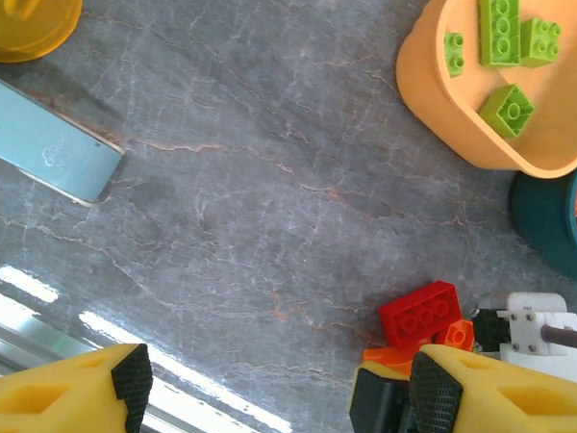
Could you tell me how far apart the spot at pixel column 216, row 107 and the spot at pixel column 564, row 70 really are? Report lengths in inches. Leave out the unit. 12.4
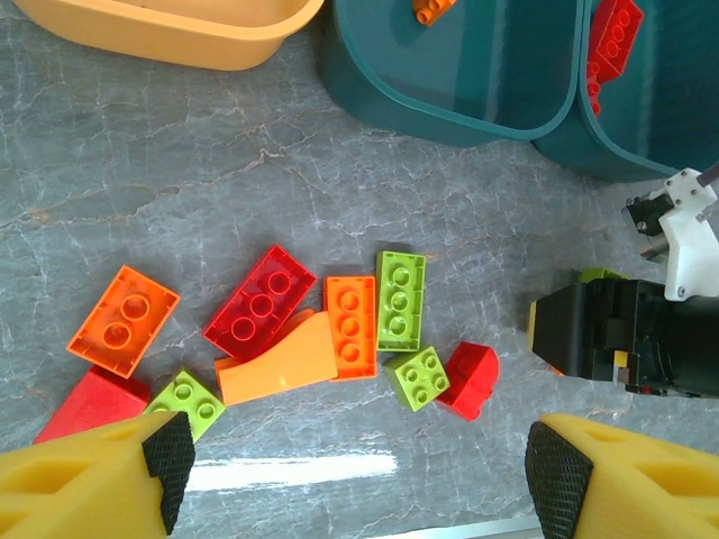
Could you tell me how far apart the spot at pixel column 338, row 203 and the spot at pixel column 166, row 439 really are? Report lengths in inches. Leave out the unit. 8.6
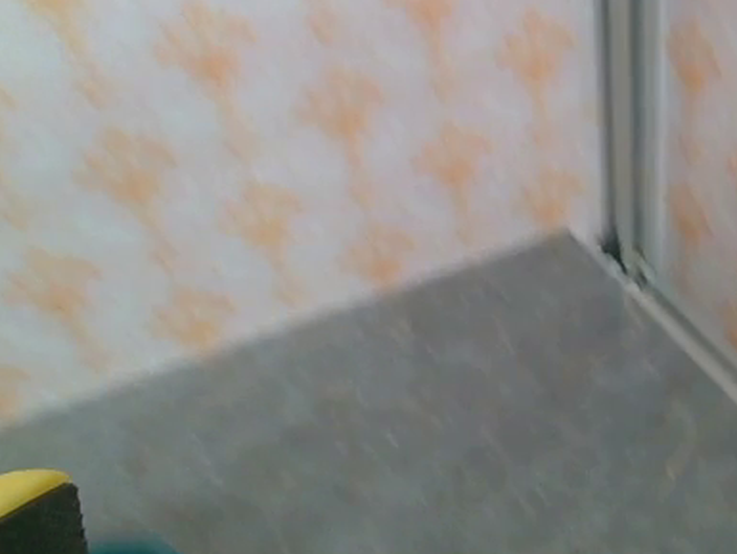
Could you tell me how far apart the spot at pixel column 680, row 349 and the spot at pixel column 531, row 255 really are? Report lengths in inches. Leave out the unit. 5.8
